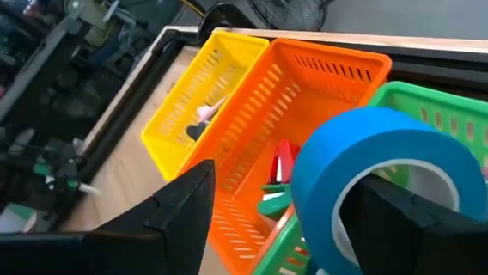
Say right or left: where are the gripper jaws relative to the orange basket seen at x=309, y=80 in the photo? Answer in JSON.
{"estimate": "left"}

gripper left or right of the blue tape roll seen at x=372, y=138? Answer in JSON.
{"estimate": "left"}

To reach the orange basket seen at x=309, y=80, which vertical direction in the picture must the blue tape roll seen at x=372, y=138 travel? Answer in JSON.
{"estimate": "up"}

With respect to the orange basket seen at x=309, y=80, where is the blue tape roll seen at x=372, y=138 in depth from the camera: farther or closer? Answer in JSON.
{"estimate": "closer"}

